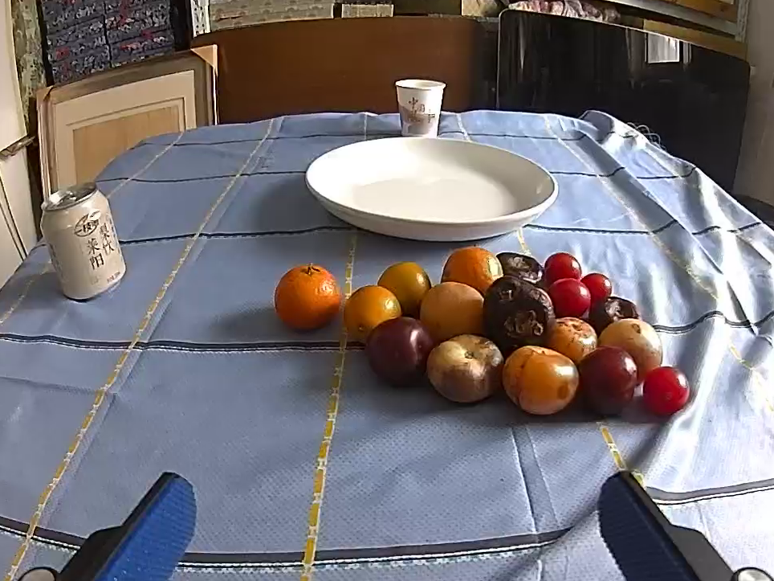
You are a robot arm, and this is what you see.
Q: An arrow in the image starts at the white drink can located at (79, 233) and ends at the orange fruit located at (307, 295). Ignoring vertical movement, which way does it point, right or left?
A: right
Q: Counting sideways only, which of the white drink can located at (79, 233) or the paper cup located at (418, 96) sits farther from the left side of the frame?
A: the paper cup
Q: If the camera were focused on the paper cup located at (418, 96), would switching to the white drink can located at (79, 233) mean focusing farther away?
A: no
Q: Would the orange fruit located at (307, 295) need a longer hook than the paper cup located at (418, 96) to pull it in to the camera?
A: no
